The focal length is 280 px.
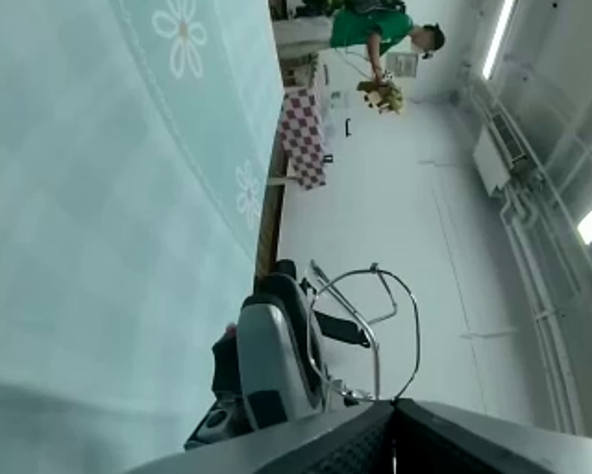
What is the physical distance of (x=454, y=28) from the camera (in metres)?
3.360

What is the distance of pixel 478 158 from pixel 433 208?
3.545ft

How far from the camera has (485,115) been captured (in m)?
3.342

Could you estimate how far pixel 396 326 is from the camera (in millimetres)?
2546

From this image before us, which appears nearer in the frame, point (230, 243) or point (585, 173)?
point (230, 243)

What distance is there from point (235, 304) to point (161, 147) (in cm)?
31.4

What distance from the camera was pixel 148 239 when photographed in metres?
0.340

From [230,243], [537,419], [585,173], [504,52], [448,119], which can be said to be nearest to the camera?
[230,243]

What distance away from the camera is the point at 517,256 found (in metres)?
2.423

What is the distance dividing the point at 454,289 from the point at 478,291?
0.946 ft

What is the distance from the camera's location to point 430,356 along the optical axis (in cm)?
231.7

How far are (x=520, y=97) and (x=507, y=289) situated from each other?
9.148 feet

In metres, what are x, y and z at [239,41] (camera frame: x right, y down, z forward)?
(-0.152, -0.446, 0.610)

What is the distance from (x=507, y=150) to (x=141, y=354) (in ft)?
12.223

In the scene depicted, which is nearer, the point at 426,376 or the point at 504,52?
the point at 426,376

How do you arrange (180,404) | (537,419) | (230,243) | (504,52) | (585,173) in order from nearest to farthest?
(180,404), (230,243), (537,419), (585,173), (504,52)

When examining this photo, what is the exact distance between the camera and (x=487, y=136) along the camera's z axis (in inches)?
118.98

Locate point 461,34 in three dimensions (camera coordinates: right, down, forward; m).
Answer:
(2.314, -3.312, 3.401)

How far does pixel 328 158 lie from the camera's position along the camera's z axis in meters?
2.489

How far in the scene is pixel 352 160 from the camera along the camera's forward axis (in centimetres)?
386.2

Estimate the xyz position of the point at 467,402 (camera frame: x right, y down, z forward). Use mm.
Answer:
(1519, 1575, 1997)

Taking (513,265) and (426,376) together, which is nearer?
(426,376)

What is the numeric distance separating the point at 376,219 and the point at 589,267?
8.313 ft
